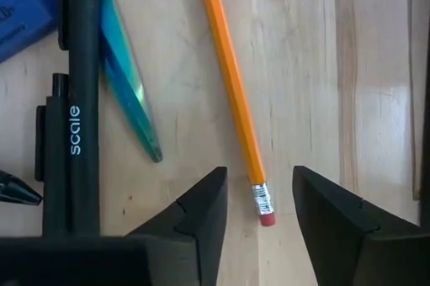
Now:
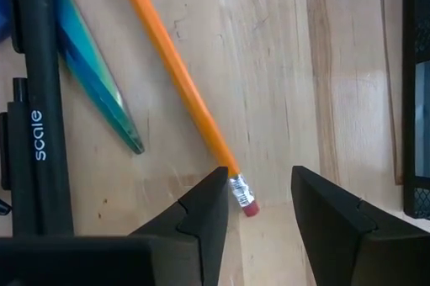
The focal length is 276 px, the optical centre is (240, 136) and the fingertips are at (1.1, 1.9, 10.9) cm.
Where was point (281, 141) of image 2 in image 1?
[303, 151]
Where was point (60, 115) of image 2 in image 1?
[96, 112]
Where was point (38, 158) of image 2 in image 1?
[73, 152]
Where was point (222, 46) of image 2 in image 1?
[252, 54]
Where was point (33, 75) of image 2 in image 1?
[74, 71]
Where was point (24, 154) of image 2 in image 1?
[60, 147]
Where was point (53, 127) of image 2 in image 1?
[89, 123]
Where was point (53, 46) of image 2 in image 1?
[95, 46]
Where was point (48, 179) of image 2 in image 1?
[81, 173]
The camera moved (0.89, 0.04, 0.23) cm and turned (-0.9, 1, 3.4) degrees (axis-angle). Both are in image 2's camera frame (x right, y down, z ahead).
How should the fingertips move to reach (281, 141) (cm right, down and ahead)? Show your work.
Match in image 1: (303, 151)
Lens distortion: small
Without the rotation = (303, 151) rotated by (0.9, -1, -3.4) degrees = (299, 143)
Disparity in x = 299 - 281 = 18 px
Pixels from centre = 299 - 240 = 59 px
Depth = (focal length × move right - pixels from centre × move ahead) / disparity = (276 × 0.89 - 59 × 0.23) / 18 = (245.64 - 13.57) / 18 = 232.07 / 18 = 12.9 cm
Right of the camera = (x - centre x) × depth / focal length = (281 - 240) × 12.9 / 276 = 1.9 cm
Down from the camera = (y - centre y) × depth / focal length = (141 - 136) × 12.9 / 276 = 0.2 cm
From the fingertips = (right, down, depth) - fingertips = (1.9, 0.2, 12.9) - (1.1, 1.9, 10.9) = (0.8, -1.7, 2.0) cm
Between the fingers? no
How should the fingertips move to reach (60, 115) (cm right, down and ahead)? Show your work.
Match in image 1: (96, 112)
Lens distortion: small
Without the rotation = (96, 112) rotated by (0.9, -1, -3.4) degrees = (88, 116)
Disparity in x = 88 - 60 = 28 px
Pixels from centre = 88 - 240 = -152 px
Depth = (focal length × move right - pixels from centre × move ahead) / disparity = (276 × 0.89 - (-152) × 0.23) / 28 = (245.64 - (-34.96)) / 28 = 280.6 / 28 = 10.0 cm
Right of the camera = (x - centre x) × depth / focal length = (60 - 240) × 10.0 / 276 = -6.5 cm
Down from the camera = (y - centre y) × depth / focal length = (115 - 136) × 10.0 / 276 = -0.8 cm
From the fingertips = (right, down, depth) - fingertips = (-6.5, -0.8, 10.0) - (1.1, 1.9, 10.9) = (-7.6, -2.7, -0.9) cm
Between the fingers? no
